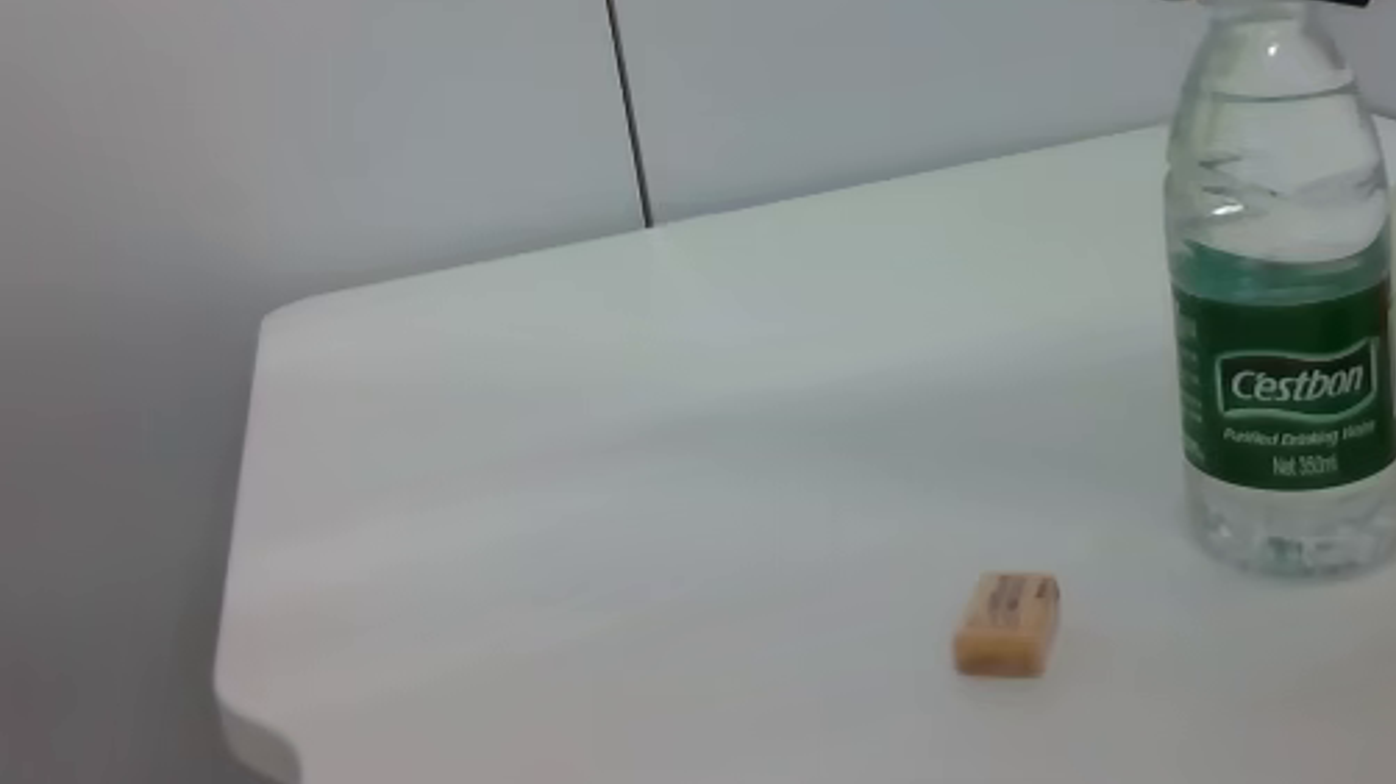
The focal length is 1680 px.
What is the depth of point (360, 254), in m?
0.86
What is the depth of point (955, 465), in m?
0.57
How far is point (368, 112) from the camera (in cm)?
84.7
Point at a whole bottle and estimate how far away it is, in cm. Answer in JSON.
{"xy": [1280, 307], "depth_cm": 44.5}
